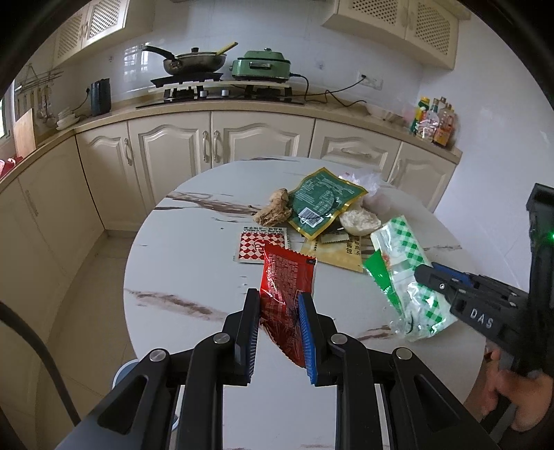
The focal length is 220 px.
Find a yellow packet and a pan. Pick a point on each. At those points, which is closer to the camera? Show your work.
Yellow packet: pixel (345, 253), depth ≈ 30.8 cm
Pan: pixel (195, 61), depth ≈ 72.7 cm
Compare the depths: 30.8 < 72.7
Answer: yellow packet
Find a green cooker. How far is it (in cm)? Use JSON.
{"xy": [266, 64], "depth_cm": 72.1}
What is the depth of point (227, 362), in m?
0.071
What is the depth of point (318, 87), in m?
1.139
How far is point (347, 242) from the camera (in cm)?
32.8
